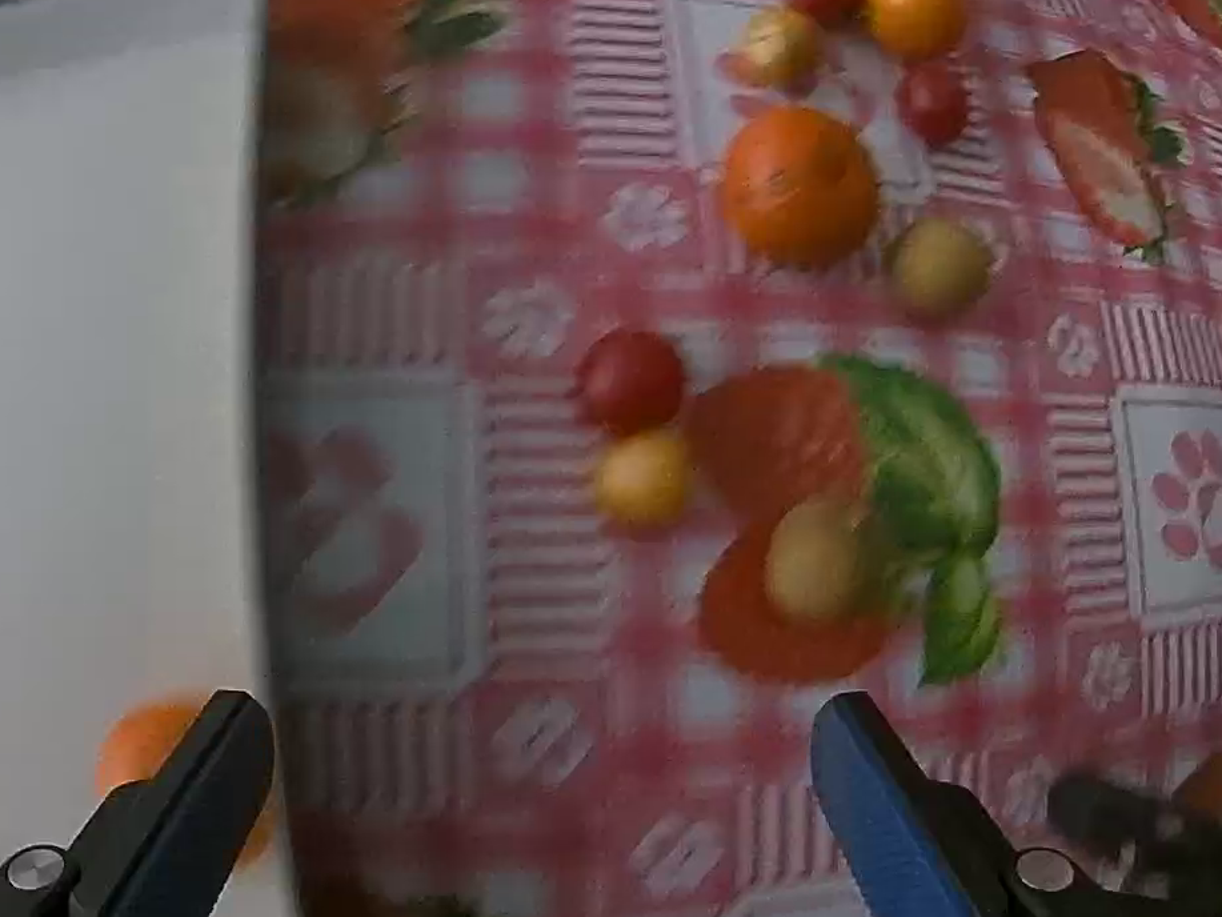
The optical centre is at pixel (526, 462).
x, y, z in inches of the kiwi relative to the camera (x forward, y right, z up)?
(6.6, 2.3, -0.6)
